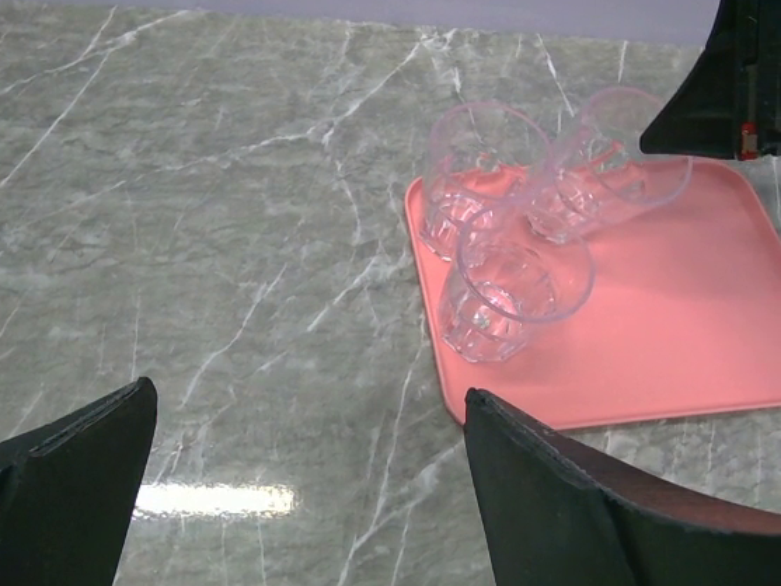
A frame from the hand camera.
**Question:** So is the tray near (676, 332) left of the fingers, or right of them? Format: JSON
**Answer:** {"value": "right"}

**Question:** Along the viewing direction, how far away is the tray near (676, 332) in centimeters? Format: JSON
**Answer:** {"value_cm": 41.5}

